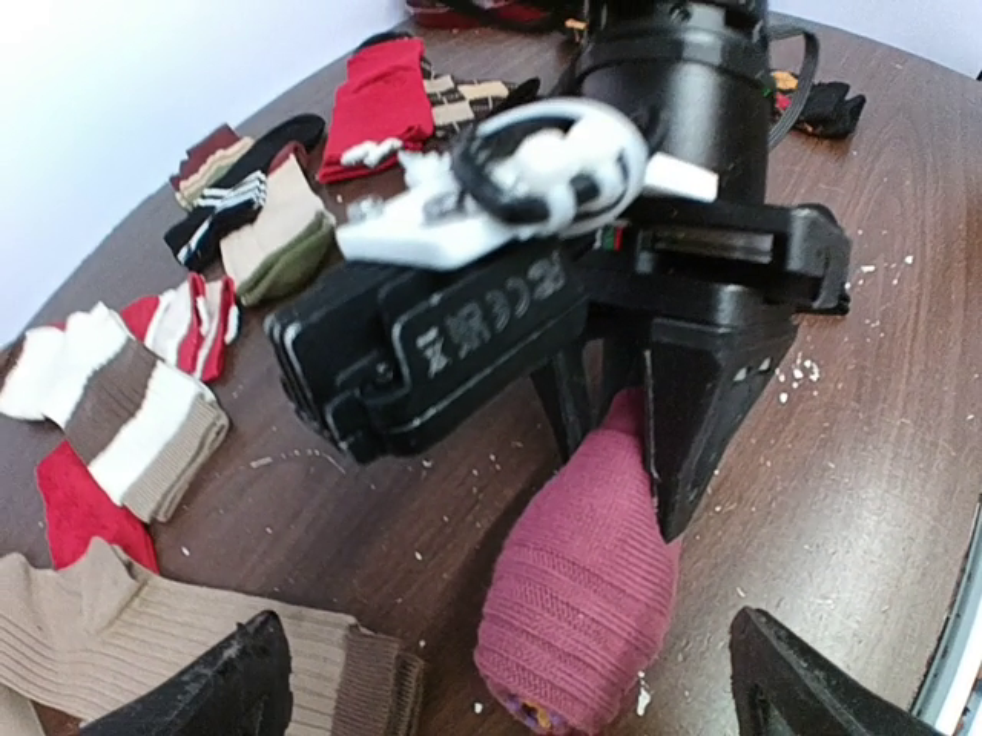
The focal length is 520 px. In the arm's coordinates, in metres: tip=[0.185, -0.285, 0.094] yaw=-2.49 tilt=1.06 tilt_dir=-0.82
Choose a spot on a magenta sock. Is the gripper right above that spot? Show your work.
Magenta sock: at (580, 597)
Going straight down, the gripper lands at: (532, 658)
Gap right in the picture ≈ 0.013 m
Gap up in the picture ≈ 0.015 m
Picture right, in the arm's axes = (cos(yaw), sin(yaw)) = (cos(-2.49), sin(-2.49)) = (-0.795, -0.606)
Picture up, in the arm's axes = (-sin(yaw), cos(yaw)) = (0.606, -0.795)
Move = gap right × picture right + gap up × picture up = 0.013 × (-0.795, -0.606) + 0.015 × (0.606, -0.795) = (-0.001, -0.020) m
Target = tip + move = (0.185, -0.285) + (-0.001, -0.020) = (0.184, -0.305) m
Distance to move = √((-0.001)² + (-0.020)²) = 0.02002 m
Lined up (within 0.02 m)? 0.02002 ≥ 0.02, so no
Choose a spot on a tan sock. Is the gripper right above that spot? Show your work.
Tan sock: at (100, 629)
Going straight down, the gripper lands at: (532, 658)
Gap right in the picture ≈ -0.203 m
Gap up in the picture ≈ -0.007 m (as if seen from straight overhead; perspective puts the point's pixel above the landing spot)
Picture right, in the arm's axes = (cos(yaw), sin(yaw)) = (cos(-2.49), sin(-2.49)) = (-0.795, -0.606)
Picture up, in the arm's axes = (-sin(yaw), cos(yaw)) = (0.606, -0.795)
Move = gap right × picture right + gap up × picture up = -0.203 × (-0.795, -0.606) + (-0.007) × (0.606, -0.795) = (0.157, 0.129) m
Target = tip + move = (0.185, -0.285) + (0.157, 0.129) = (0.342, -0.156) m
Distance to move = √(0.157² + 0.129²) = 0.203 m
Lined up (within 0.02 m)? 0.203 ≥ 0.02, so no
